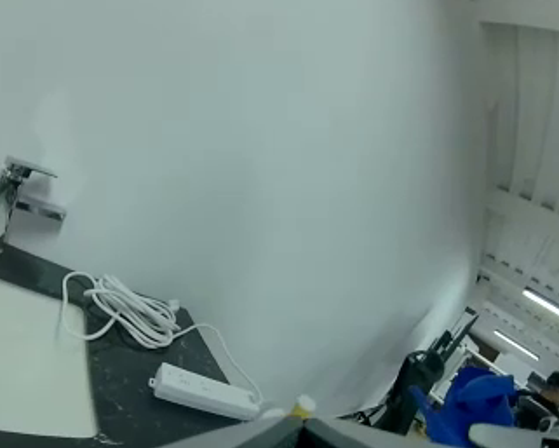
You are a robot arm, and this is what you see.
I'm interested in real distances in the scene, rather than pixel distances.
Straight-line distance, the spot at (216, 152) to the spot at (293, 291)? Use a full sentence. The distance from the spot at (216, 152) to the spot at (293, 291) is 0.87m.
The spot at (94, 180) to the spot at (343, 215), how far? Use a full sentence. The segment joining the spot at (94, 180) and the spot at (343, 215) has a length of 1.17m.
What's the distance from my viewpoint to the spot at (404, 68)? Use a full sentence. The distance from the camera to the spot at (404, 68) is 1.32m.
what depth is the spot at (204, 365) at
Use a full sentence. Relative to the camera, the spot at (204, 365) sits at a depth of 0.72m.
Given 0.3m, is the spot at (94, 180) nearer the camera than that? Yes or no? no
From where this photo was taken, how far away is the spot at (478, 297)? Use a full sentence. The range from the camera to the spot at (478, 297) is 4.62m.
